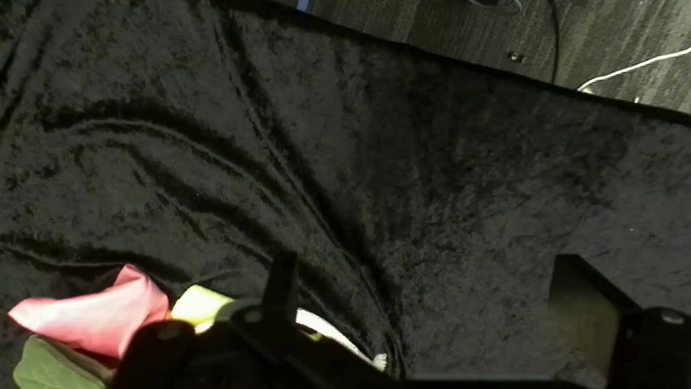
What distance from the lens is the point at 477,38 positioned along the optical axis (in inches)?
50.31

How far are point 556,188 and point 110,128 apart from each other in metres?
0.398

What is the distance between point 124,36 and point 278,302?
35.1 centimetres

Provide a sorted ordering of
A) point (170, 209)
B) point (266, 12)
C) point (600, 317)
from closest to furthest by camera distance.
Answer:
1. point (600, 317)
2. point (266, 12)
3. point (170, 209)

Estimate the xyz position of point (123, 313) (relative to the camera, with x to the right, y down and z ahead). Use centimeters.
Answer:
(-20.4, 10.9, 43.1)

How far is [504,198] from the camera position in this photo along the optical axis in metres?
0.431

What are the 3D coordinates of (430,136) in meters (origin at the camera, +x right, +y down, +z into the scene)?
(0.073, -0.051, 0.413)

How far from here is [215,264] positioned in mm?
449

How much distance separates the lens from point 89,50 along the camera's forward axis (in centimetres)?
39.4

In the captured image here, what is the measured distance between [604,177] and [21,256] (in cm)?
54.6

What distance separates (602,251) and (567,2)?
102.8cm

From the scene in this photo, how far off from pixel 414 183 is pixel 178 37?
23.5 cm

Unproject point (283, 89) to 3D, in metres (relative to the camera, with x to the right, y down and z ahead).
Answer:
(-0.052, -0.089, 0.402)

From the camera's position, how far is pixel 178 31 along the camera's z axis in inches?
15.36

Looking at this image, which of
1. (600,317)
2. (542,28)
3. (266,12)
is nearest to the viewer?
(600,317)

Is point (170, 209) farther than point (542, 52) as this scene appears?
No

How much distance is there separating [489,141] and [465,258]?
0.372 ft

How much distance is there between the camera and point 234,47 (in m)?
0.394

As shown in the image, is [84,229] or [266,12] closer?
[266,12]

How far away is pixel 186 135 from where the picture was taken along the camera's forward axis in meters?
0.415

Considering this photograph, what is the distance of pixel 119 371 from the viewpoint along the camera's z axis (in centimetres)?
9.4

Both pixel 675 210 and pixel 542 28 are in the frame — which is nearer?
pixel 675 210

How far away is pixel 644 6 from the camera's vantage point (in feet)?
4.119
